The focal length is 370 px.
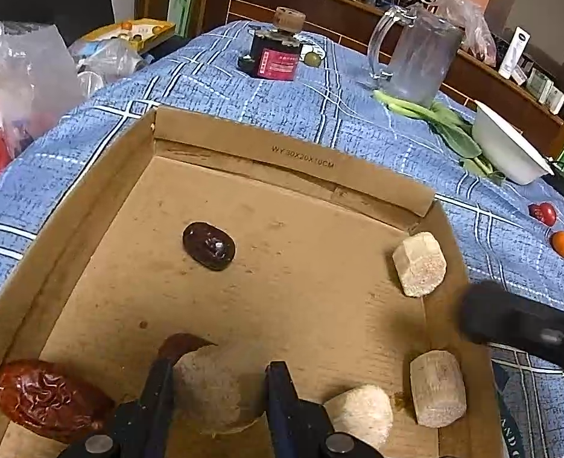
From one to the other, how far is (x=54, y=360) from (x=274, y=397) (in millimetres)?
93

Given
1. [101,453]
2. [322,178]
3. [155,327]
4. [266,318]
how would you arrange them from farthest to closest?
[322,178]
[266,318]
[155,327]
[101,453]

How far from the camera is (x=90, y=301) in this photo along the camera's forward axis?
0.481ft

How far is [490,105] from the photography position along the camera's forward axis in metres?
0.893

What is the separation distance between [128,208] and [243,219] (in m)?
0.067

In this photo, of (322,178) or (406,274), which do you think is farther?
(322,178)

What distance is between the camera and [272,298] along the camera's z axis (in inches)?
7.10

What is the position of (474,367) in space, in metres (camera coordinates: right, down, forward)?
(0.099, 0.064, 0.159)

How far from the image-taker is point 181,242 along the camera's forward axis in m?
0.188

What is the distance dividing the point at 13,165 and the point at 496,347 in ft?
1.116

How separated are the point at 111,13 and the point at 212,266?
1.251 m

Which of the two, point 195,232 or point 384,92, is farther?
point 384,92

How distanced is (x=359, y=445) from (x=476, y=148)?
45.6cm

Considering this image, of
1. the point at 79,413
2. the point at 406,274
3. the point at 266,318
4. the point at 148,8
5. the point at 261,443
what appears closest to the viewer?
the point at 79,413

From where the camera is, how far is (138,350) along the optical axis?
0.138m

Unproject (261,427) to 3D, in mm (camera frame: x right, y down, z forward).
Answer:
(-6, 77, 130)

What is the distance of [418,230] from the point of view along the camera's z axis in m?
0.255

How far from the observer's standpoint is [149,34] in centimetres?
96.1

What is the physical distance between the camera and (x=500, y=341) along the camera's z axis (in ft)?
0.367

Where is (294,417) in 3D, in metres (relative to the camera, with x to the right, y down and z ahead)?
(0.004, 0.047, 0.085)

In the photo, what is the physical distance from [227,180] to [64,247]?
12.2cm

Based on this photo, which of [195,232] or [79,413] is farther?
[195,232]

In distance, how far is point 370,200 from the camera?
0.828 feet
